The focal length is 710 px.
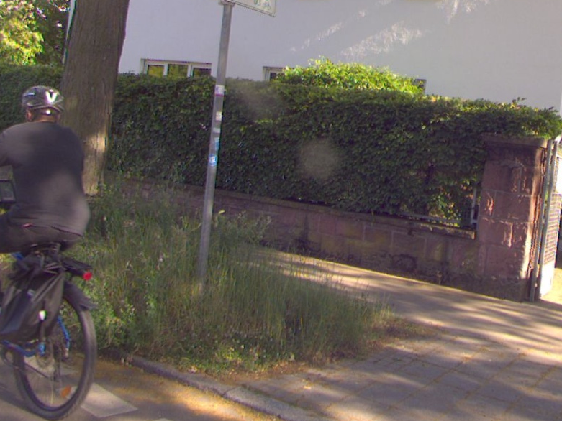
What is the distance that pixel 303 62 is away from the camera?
51.4ft

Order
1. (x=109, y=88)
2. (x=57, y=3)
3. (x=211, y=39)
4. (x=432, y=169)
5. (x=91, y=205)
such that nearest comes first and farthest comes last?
(x=91, y=205) < (x=109, y=88) < (x=432, y=169) < (x=211, y=39) < (x=57, y=3)

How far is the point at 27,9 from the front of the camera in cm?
2052

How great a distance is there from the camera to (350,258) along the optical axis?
8.96 meters

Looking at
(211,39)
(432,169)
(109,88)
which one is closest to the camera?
(109,88)

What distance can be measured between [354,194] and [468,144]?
166 cm

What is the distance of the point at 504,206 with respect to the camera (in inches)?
304

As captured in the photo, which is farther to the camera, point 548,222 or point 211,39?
point 211,39

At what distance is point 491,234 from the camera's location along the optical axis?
780 cm

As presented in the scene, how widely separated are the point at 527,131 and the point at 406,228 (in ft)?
6.05

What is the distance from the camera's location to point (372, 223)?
8.78 meters

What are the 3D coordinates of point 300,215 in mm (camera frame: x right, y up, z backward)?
(274, -61, -9449)

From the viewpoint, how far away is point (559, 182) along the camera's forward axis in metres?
7.94

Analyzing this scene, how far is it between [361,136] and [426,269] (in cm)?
179

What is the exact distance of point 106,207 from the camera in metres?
4.10

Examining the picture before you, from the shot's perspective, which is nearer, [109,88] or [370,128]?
[109,88]

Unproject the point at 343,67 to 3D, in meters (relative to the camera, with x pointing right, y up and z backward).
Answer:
(1.17, 2.54, -13.03)

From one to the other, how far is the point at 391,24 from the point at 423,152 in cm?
677

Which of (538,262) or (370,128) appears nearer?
(538,262)

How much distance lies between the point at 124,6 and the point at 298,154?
128 inches

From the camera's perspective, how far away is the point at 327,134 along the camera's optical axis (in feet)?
29.9

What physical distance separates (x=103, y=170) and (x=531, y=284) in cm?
535

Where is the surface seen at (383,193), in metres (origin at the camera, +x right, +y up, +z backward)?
(1.28, 0.20, -8.68)
